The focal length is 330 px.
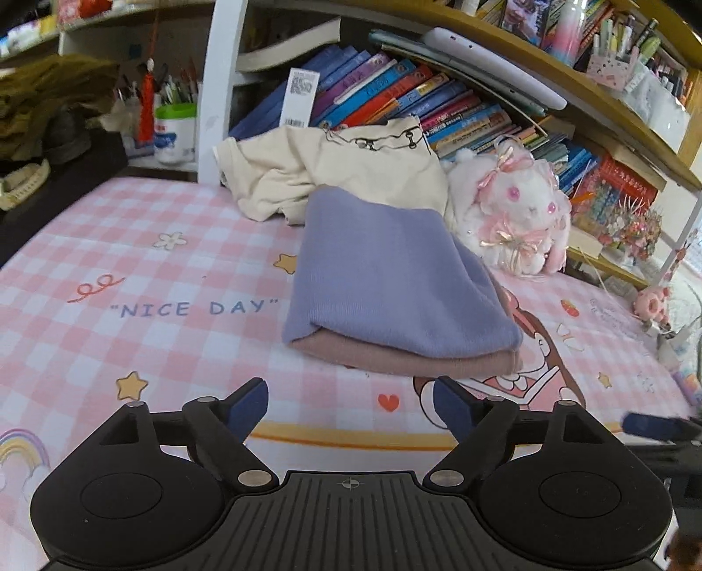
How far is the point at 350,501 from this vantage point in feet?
0.177

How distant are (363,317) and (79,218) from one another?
0.399 metres

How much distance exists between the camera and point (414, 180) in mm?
422

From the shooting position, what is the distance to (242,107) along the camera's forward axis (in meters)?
0.443

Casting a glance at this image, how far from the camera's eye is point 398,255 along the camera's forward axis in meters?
0.302

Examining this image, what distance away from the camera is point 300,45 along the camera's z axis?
350 millimetres

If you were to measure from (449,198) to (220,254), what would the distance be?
1.009 feet

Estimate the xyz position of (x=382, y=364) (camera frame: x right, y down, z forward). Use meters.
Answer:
(0.023, 0.047, 0.246)

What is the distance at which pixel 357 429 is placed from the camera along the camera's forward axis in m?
0.213

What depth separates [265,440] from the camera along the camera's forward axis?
0.192 meters

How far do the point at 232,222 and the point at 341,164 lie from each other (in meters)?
0.161

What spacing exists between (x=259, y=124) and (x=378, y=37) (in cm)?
22.5

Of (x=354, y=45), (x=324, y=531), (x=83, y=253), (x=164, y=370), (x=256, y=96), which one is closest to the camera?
(x=324, y=531)

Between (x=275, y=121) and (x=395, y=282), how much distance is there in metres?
0.334

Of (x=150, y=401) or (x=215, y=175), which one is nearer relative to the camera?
(x=150, y=401)

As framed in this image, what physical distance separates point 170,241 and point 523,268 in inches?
18.49

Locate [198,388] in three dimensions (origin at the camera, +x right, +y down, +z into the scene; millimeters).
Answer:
(-107, 60, 206)

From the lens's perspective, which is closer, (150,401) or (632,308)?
(150,401)

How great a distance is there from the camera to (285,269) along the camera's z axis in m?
0.328

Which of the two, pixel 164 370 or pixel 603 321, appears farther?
pixel 603 321

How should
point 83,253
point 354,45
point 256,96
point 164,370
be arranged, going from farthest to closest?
point 256,96
point 354,45
point 83,253
point 164,370

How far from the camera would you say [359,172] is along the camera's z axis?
41.4 cm

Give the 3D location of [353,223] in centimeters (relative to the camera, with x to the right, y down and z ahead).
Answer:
(0.1, -7.7, 31.4)
